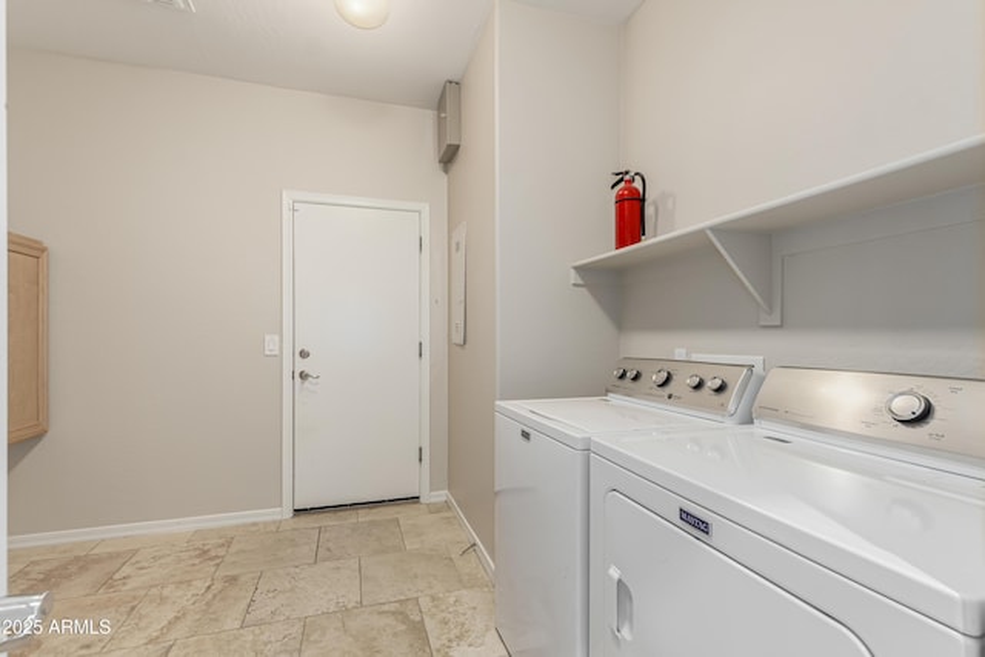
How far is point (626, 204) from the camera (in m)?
1.811
